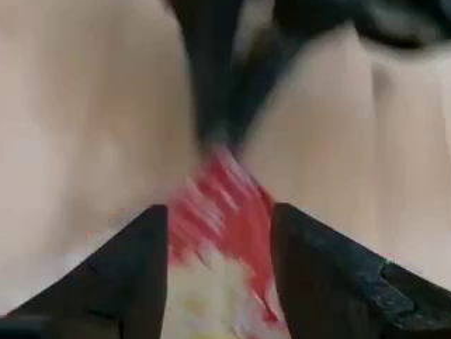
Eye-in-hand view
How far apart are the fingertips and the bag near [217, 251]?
0.061 metres

